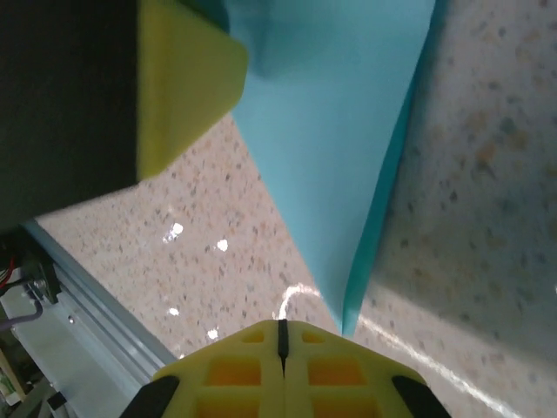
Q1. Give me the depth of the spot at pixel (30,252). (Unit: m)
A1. 0.338

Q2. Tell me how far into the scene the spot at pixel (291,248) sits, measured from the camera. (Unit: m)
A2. 0.121

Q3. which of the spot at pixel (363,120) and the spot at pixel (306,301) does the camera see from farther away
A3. spot at pixel (306,301)

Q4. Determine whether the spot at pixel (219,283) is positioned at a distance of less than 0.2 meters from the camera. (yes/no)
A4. Yes

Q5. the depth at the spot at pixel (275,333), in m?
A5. 0.081

